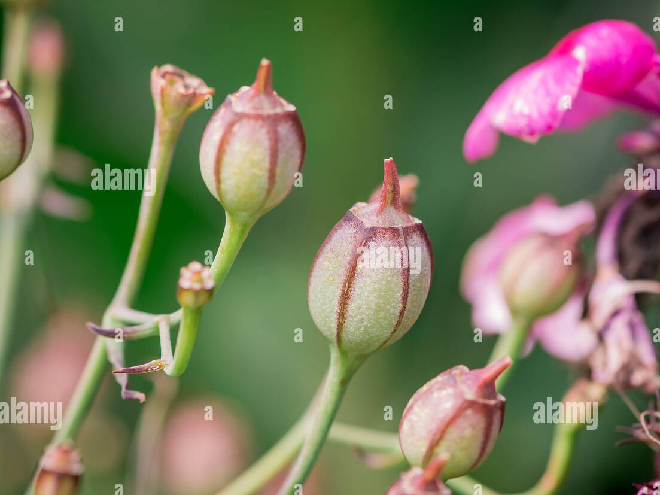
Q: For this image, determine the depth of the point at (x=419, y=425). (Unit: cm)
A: 14.0 centimetres.
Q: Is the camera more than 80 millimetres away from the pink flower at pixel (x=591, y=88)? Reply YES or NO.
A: YES.
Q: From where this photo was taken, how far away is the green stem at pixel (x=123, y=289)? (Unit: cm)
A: 14.9 centimetres.
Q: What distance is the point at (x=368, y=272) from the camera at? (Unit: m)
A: 0.137 metres.
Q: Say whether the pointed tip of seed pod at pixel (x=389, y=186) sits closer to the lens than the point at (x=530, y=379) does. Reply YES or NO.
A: YES.
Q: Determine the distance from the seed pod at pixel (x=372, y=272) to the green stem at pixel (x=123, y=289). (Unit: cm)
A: 3.1 centimetres.
